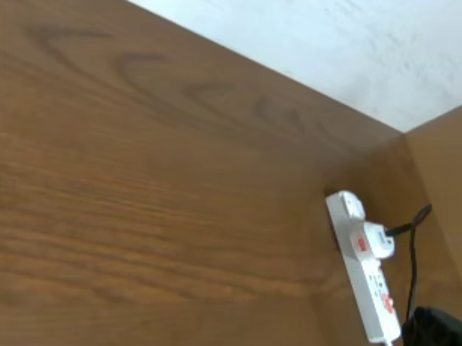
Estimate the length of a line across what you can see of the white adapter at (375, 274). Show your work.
Actual size ~ 20.1 cm
Edge pixels: (350, 193), (395, 338)
Size in the image = sqrt((395 - 350)**2 + (338 - 193)**2) = 152 px
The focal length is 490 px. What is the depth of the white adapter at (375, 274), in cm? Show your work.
Distance = focal length * actual size / size in the image = 490 * 20.1 / 152 = 64.8 cm
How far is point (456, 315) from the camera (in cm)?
87.7
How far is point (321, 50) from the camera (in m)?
0.755
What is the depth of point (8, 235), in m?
0.359
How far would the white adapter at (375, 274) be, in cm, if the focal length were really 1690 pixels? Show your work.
Distance = focal length * actual size / size in the image = 1690 * 20.1 / 152 = 223.5 cm
